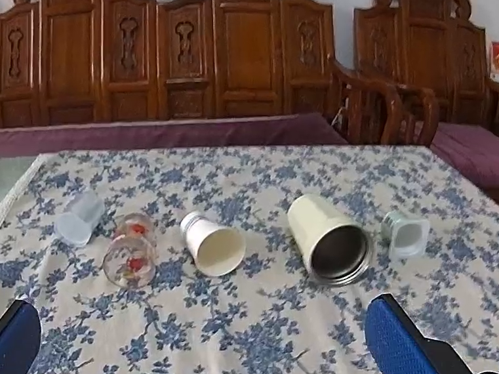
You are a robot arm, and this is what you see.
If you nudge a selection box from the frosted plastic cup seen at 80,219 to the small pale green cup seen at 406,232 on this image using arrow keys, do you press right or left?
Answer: Right.
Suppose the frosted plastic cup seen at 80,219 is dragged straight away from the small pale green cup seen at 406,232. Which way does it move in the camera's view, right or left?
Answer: Left.
